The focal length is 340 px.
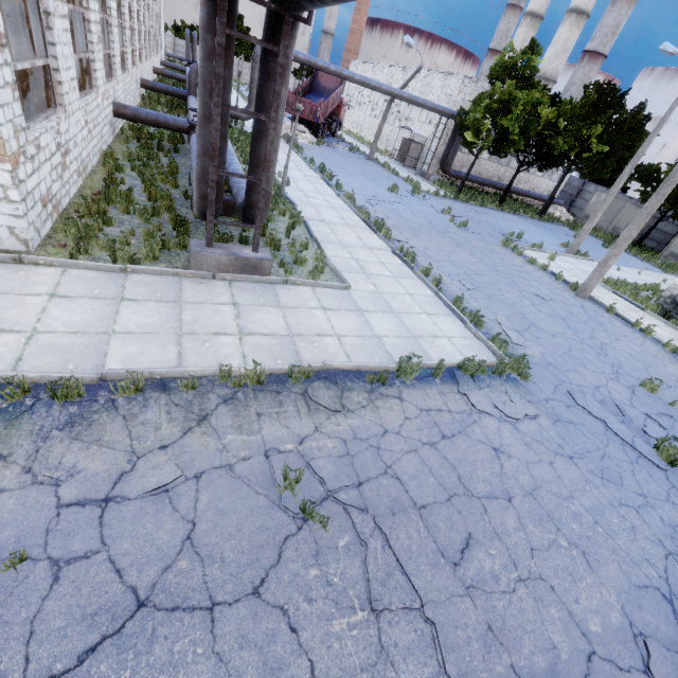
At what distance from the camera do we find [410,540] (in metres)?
4.09

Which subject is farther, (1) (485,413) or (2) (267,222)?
(2) (267,222)

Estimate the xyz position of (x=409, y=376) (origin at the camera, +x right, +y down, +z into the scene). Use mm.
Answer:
(1392, 743, 6699)

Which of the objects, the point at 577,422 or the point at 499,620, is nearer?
the point at 499,620

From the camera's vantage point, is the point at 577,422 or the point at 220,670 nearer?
the point at 220,670

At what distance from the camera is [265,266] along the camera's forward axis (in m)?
7.89

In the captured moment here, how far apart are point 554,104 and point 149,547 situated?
35.1m

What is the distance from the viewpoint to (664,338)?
42.9 ft

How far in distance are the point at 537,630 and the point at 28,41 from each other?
47.3ft

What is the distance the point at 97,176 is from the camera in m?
10.5

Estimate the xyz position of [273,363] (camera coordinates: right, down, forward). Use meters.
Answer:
(-1.14, 0.44, 5.95)

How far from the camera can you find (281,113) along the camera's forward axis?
665cm

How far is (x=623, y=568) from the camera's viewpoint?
15.2 ft

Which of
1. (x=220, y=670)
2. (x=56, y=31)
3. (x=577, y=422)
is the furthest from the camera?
(x=56, y=31)

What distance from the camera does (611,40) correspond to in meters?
79.5

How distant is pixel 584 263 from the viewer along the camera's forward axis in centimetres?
2027

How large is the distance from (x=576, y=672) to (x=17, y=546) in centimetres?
564

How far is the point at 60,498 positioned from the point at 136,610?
1.41 metres

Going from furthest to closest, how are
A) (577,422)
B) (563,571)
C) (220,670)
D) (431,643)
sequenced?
1. (577,422)
2. (563,571)
3. (431,643)
4. (220,670)

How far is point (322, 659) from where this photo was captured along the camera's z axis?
3057 mm

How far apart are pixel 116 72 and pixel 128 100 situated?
3.83 metres

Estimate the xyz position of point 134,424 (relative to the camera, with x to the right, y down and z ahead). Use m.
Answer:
(-2.63, 1.09, 4.35)

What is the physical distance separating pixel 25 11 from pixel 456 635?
13.8 meters
